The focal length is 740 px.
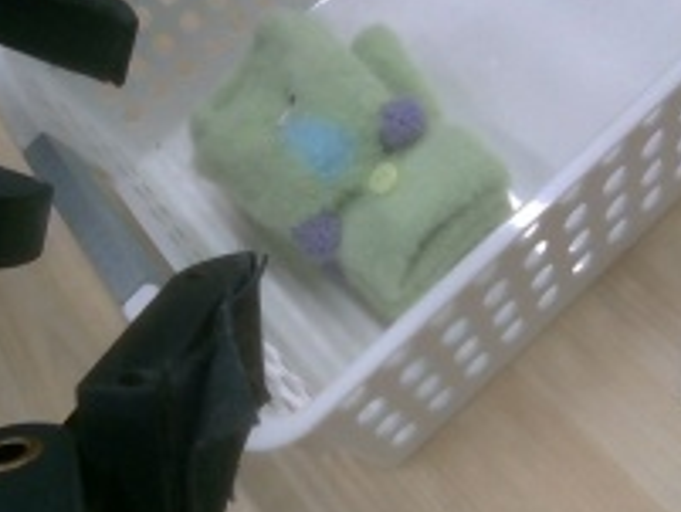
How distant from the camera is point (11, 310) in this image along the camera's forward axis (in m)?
0.34

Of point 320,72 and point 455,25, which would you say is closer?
point 320,72

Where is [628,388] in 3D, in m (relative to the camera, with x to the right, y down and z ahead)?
(0.089, 0.041, 0.220)

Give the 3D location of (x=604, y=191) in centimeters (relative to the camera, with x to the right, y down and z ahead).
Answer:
(7.1, -1.7, 19.3)

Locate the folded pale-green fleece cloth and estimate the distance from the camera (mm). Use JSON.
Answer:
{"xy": [360, 178], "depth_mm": 244}

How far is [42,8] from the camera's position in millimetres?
195

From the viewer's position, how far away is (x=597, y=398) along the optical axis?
22.2 centimetres

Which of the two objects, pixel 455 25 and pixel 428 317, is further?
pixel 455 25

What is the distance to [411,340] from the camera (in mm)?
169

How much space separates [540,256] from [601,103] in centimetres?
10.1

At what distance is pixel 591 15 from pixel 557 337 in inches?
5.28

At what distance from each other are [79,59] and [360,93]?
0.09 m

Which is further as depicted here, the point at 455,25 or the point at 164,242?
the point at 455,25

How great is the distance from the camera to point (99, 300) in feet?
1.04

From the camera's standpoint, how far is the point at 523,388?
0.23m

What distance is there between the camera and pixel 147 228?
0.25m

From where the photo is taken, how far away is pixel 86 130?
0.29 metres

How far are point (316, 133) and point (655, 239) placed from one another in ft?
0.39
